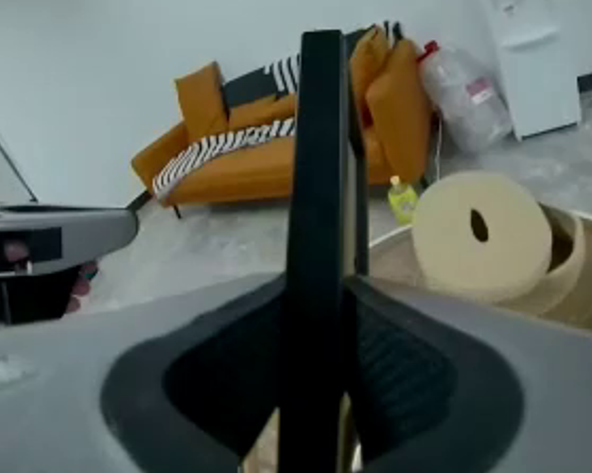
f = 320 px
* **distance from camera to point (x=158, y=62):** 2.11 meters
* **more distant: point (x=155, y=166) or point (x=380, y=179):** point (x=155, y=166)
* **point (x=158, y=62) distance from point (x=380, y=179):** 1.98 meters
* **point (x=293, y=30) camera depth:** 1.54 meters
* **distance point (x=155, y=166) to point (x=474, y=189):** 2.09 meters
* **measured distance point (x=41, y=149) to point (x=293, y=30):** 2.45 meters
